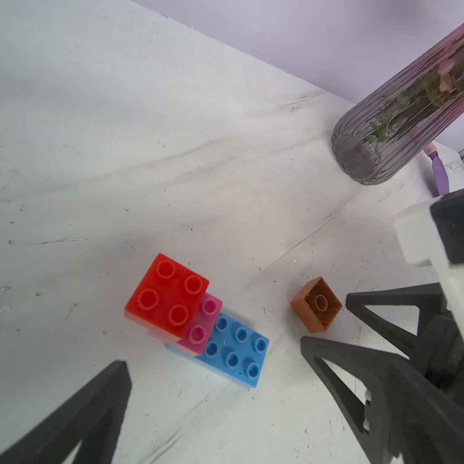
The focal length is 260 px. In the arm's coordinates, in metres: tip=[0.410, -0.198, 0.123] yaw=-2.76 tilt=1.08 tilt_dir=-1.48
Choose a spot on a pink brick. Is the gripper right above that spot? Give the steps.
Pink brick: at (204, 326)
Spot straight below the gripper: (187, 384)
Error right in the image ≈ -0.004 m
Error up in the image ≈ 0.027 m
Image right, in the arm's axes = (cos(yaw), sin(yaw)) = (cos(-2.76), sin(-2.76)) = (-0.928, -0.372)
Image up, in the arm's axes = (-sin(yaw), cos(yaw)) = (0.372, -0.928)
Move = error right · image right + error up · image up = -0.004 · (-0.928, -0.372) + 0.027 · (0.372, -0.928) = (0.014, -0.024) m
Goal = tip + move = (0.410, -0.198) + (0.014, -0.024) = (0.424, -0.222) m
Distance to move = √(0.014² + (-0.024)²) = 0.028 m
Lined up (within 0.02 m)? 0.028 ≥ 0.02, so no
